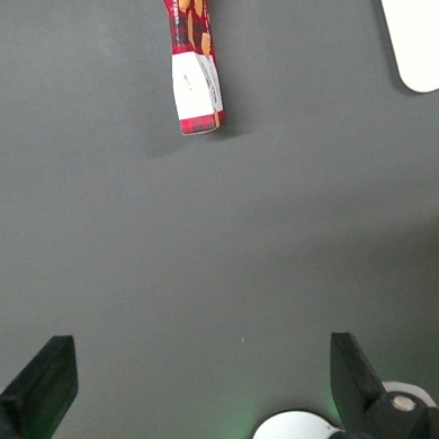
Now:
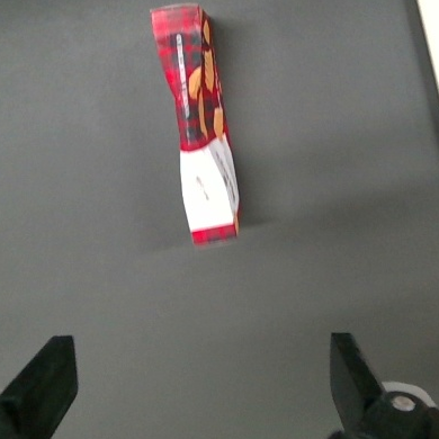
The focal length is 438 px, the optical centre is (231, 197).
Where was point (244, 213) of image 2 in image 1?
[227, 122]
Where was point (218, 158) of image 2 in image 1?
[204, 67]
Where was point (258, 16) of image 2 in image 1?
out of view
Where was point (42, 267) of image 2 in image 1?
[62, 169]
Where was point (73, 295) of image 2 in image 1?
[87, 194]
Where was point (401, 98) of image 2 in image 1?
[355, 27]
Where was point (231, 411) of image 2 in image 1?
[216, 301]
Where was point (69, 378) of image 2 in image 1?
on the gripper
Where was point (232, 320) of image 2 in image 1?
[217, 218]
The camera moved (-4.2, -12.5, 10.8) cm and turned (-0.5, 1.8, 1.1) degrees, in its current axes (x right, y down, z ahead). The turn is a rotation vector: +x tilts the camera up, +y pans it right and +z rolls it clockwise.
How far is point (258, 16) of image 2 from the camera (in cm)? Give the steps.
Match in image 1: out of view, so can't triangulate
Depth ≈ 44.7 cm
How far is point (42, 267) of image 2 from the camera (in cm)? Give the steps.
Match in image 1: (62, 169)
Lens distortion: small
Corrected for the turn = (62, 169) rotated by (0.5, -1.8, -1.1) degrees = (45, 168)
Shift in y = 168 − 267 = -99 px
Pixels from centre = 168 − 197 = -29 px
Depth = (focal length × move down − pixels from centre × move ahead) ÷ shift = (438 × (-12.5) − (-29) × 10.8) ÷ (-99) = (-5475 − (-313.2)) ÷ (-99) = -5161.8 ÷ (-99) = 52.1 cm
